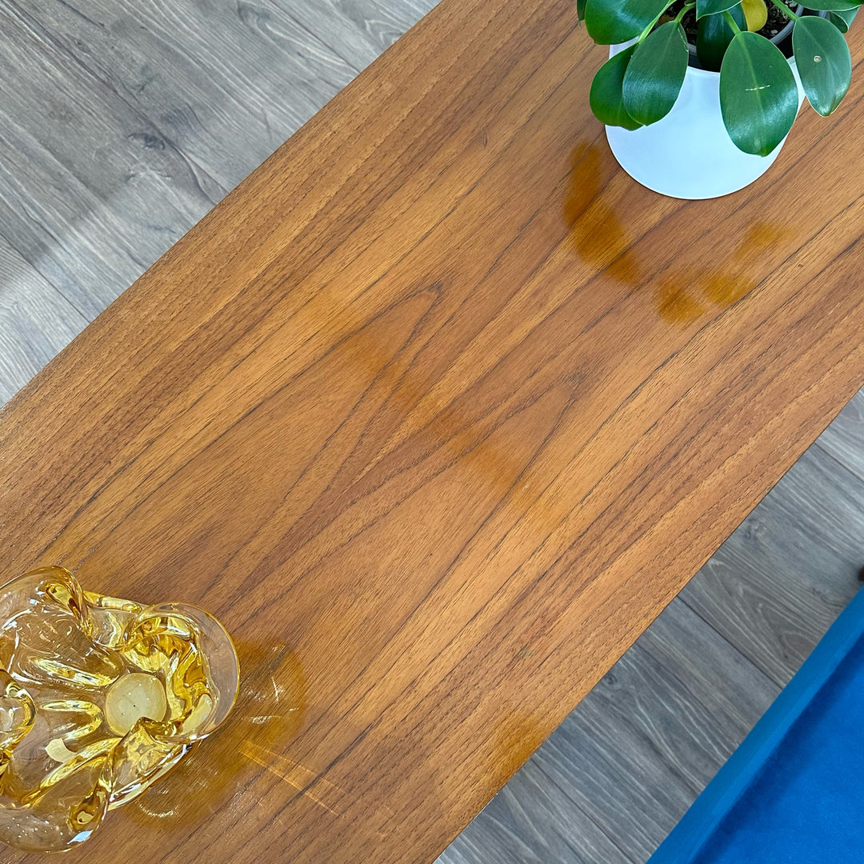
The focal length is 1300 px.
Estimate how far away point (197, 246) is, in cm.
92.7
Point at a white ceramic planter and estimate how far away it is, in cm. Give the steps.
Pixel: (690, 144)
Endpoints: (611, 146), (786, 139)
Size in the image = √((786 − 611)² + (146 − 139)²) = 175 px
True size ≈ 11.9 cm
Distance from the camera = focal length × true size ÷ size in the image = 1300 × 11.9 ÷ 175 = 88.4 cm
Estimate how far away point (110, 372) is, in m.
0.91
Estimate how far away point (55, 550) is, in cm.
88.1
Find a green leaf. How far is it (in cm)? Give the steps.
Pixel: (757, 94)
Endpoints: (750, 33), (763, 155)
Size in the image = √((763 − 750)² + (155 − 33)²) = 123 px
True size ≈ 7.3 cm
Distance from the camera = focal length × true size ÷ size in the image = 1300 × 7.3 ÷ 123 = 77.2 cm
